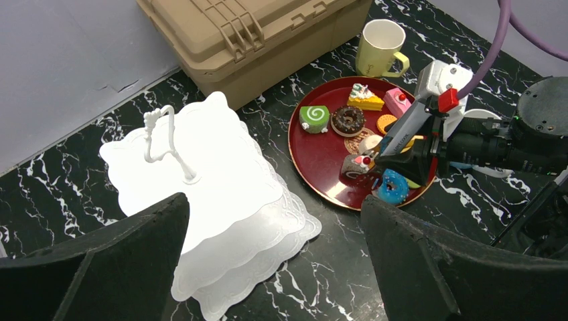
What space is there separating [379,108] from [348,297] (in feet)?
1.241

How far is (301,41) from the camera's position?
1.906ft

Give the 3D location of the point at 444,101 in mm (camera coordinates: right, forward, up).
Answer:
(162, 282, 61)

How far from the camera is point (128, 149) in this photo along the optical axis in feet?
1.007

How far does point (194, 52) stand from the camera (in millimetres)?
436

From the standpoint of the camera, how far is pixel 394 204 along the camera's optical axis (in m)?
0.522

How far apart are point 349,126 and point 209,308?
41.2cm

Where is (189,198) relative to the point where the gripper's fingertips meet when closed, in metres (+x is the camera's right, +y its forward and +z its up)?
(-0.089, 0.145, -0.018)

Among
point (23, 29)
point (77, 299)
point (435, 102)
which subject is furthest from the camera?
point (23, 29)

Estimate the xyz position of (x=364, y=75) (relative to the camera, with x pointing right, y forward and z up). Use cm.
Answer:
(19.0, 63.7, 19.3)

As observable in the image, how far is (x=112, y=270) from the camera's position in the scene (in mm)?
81

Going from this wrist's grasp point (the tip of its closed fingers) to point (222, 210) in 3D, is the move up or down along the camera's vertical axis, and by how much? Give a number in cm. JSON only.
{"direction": "down", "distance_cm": 2.9}

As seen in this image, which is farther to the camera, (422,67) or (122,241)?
(422,67)

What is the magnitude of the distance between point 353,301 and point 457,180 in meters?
0.310

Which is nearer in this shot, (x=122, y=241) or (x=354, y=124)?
(x=122, y=241)

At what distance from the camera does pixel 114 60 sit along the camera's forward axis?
23.76 inches

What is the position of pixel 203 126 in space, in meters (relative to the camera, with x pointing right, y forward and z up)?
(-0.083, 0.319, 0.041)

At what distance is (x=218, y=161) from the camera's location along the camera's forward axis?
0.307 metres

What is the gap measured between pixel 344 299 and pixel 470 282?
0.469m

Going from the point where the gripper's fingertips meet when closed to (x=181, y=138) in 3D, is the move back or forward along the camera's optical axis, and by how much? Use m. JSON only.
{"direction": "forward", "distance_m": 0.166}

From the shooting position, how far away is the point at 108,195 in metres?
0.564

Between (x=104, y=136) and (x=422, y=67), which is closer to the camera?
(x=104, y=136)

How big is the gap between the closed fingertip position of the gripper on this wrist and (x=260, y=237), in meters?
0.253

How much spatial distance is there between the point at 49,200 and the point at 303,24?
0.590 metres

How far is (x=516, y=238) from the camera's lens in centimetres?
51.7

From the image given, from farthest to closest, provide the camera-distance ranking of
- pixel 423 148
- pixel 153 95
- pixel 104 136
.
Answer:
pixel 153 95 > pixel 104 136 > pixel 423 148

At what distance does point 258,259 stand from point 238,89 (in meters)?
0.321
